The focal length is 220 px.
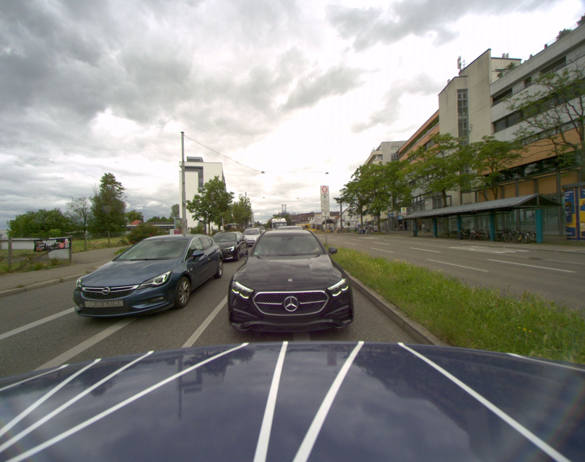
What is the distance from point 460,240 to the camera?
22.9 metres

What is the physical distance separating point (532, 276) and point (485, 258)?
4.97m

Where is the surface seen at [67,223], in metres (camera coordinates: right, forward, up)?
(-41.05, 39.57, 1.42)

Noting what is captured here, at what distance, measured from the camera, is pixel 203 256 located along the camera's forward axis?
5.84 metres

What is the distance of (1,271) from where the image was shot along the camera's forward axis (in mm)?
7938

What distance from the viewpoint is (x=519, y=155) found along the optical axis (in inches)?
890

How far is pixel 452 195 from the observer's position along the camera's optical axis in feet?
117

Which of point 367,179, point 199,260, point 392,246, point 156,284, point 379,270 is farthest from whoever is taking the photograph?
point 367,179

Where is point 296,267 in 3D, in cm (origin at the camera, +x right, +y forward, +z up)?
(7, 400, -65)

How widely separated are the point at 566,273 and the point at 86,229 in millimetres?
62661

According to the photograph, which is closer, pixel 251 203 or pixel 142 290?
pixel 142 290

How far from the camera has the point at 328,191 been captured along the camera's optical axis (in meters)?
14.5

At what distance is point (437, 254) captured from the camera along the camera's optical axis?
1377cm

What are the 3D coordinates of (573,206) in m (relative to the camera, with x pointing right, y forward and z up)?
(18.89, 15.69, 1.67)

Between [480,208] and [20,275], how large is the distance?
29295 millimetres

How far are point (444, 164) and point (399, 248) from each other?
1732 cm

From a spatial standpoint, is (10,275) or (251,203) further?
(251,203)

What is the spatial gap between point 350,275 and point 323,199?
8.34 meters

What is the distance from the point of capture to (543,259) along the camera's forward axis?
12.2m

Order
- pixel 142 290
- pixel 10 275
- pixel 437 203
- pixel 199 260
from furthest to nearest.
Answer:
pixel 437 203 → pixel 10 275 → pixel 199 260 → pixel 142 290

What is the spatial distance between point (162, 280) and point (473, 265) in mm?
11863

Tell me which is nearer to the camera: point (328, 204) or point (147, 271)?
point (147, 271)

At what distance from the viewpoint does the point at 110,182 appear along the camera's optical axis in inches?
1959
